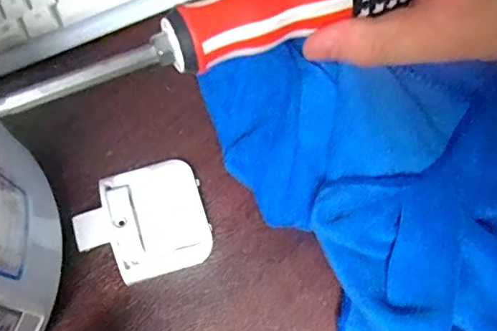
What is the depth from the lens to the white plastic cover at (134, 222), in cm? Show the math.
Edge pixels: (76, 246), (205, 209)
Physical span across the line of sight ~ 8.5 cm
Apparent span = sqrt((205 - 76)**2 + (246 - 209)**2) = 134 px
Focal length ~ 530 px
Depth = focal length * physical span / apparent span = 530 * 8.5 / 134 = 33.6 cm
